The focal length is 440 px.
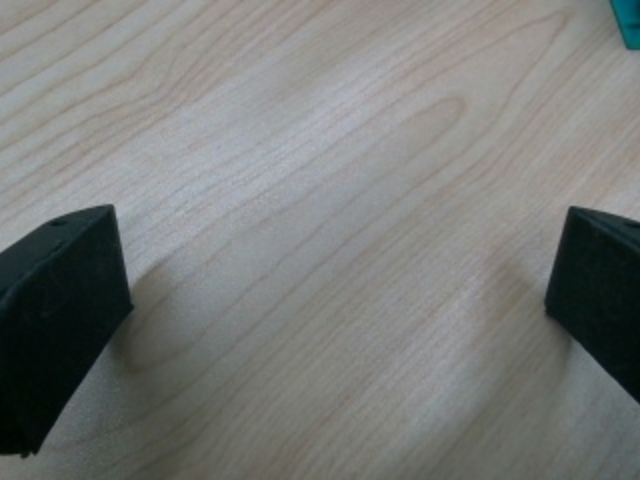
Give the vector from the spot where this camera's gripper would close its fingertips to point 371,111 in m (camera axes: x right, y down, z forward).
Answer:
(0.011, -0.029, 0.007)

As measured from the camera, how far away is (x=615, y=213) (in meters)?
0.106

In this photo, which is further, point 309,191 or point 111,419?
point 309,191

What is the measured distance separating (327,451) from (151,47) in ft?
0.371

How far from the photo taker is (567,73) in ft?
0.398

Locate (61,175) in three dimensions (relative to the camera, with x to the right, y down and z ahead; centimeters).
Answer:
(-6.4, -1.6, 10.5)

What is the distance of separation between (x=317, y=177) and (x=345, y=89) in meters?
0.028

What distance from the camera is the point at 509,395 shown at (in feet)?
0.293

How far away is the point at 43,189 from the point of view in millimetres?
103

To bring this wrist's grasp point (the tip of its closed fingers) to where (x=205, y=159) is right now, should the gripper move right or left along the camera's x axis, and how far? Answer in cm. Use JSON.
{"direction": "left", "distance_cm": 3.1}

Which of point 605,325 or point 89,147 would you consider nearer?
point 605,325

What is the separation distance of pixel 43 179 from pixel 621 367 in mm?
126

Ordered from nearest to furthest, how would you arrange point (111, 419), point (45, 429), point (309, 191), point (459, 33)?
1. point (45, 429)
2. point (111, 419)
3. point (309, 191)
4. point (459, 33)

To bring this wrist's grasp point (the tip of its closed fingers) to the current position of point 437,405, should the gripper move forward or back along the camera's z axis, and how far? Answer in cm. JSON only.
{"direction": "back", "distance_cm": 2.0}

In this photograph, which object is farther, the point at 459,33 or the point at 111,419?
the point at 459,33

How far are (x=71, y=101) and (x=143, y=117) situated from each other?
2.1cm

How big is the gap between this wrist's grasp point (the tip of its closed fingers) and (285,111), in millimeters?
32

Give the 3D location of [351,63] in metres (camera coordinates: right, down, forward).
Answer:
(0.008, -0.049, 0.120)

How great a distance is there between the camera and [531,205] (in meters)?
0.106

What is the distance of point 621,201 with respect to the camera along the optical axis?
0.107 m

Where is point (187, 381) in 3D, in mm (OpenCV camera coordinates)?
(-27, 29, 88)

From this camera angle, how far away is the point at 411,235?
0.334ft

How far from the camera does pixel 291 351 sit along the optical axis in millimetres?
91

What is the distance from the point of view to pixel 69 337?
0.201 ft

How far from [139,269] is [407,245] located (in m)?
0.061

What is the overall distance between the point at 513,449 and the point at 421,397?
0.020 meters

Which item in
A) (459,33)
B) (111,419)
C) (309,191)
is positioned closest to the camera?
(111,419)
